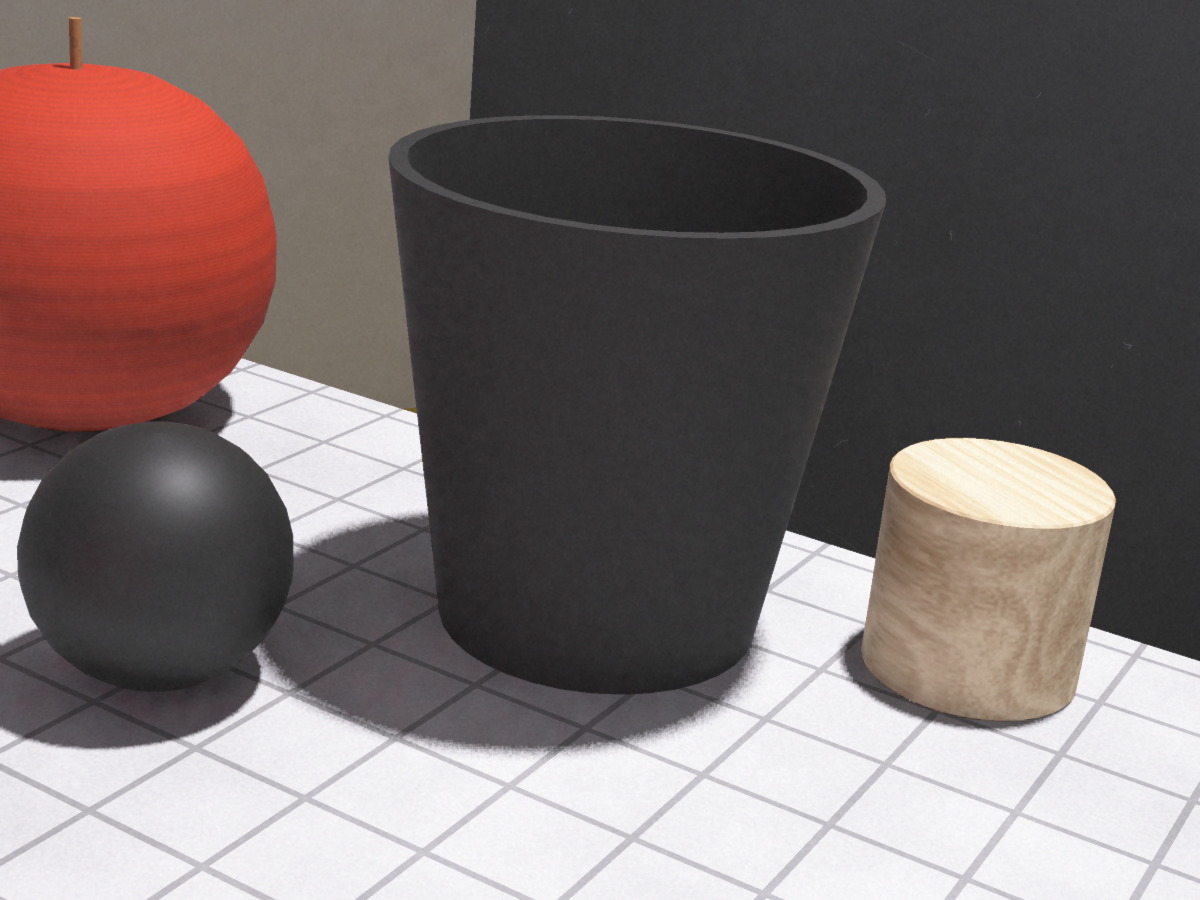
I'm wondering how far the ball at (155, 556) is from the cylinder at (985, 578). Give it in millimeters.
131 mm
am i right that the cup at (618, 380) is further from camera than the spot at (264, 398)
no
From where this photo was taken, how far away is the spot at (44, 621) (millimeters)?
273 mm
